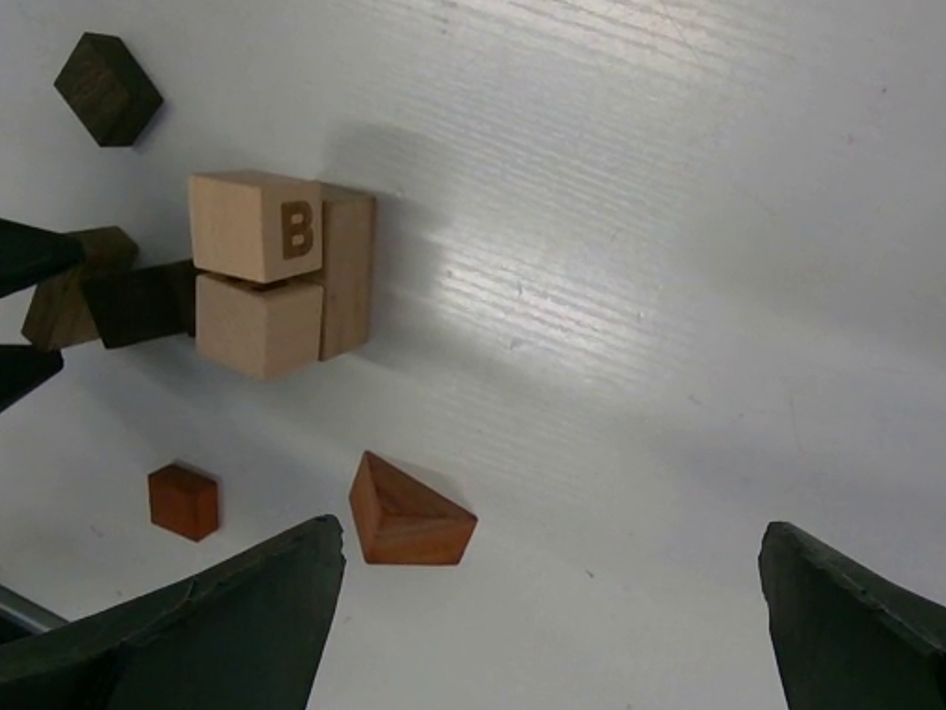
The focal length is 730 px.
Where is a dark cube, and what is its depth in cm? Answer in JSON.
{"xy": [107, 88], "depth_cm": 28.0}
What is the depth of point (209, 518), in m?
0.364
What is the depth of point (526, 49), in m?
0.238
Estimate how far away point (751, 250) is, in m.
0.239
